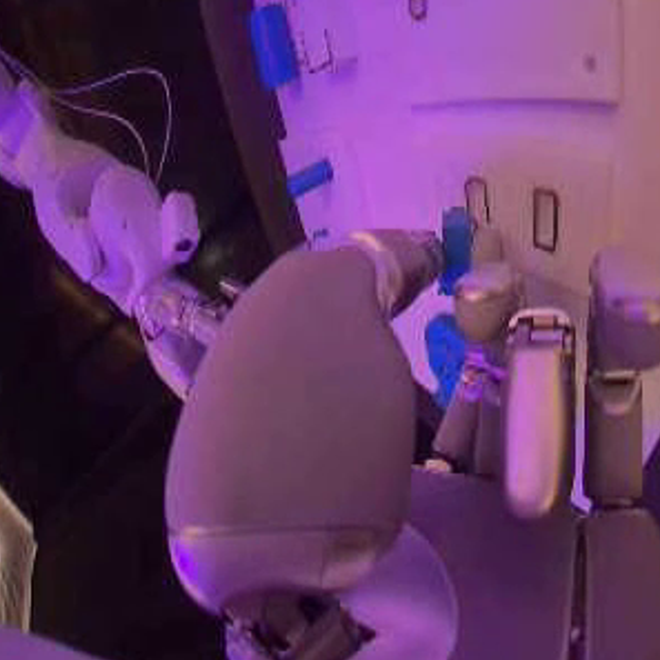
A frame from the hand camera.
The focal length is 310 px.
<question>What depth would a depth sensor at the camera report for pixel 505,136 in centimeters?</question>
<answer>10.4 centimetres, roughly.</answer>
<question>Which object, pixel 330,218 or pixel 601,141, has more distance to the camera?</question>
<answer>Pixel 330,218 is more distant.</answer>
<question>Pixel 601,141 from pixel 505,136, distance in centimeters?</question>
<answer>That's roughly 4.3 centimetres.</answer>
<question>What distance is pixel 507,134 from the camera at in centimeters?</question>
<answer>Approximately 10.3 centimetres.</answer>
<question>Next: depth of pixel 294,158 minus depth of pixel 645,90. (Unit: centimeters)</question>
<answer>Pixel 294,158 sits 27.0 centimetres further back.</answer>
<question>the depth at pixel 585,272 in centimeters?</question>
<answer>Maybe 9.5 centimetres.</answer>
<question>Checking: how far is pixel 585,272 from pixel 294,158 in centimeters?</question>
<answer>Estimated: 29.9 centimetres.</answer>
